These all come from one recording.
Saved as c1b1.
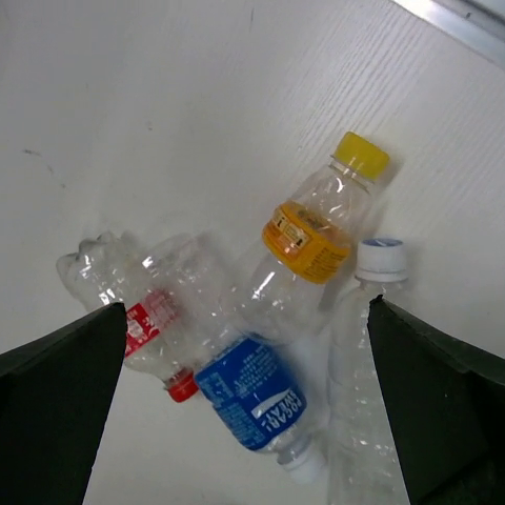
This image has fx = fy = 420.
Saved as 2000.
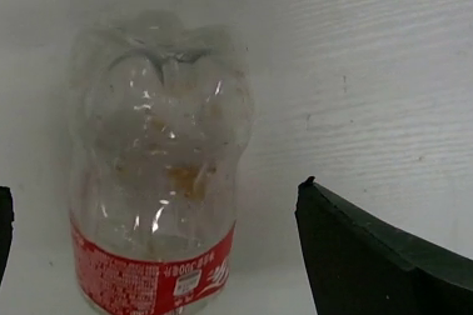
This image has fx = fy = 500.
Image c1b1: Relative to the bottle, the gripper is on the left.
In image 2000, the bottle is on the left.
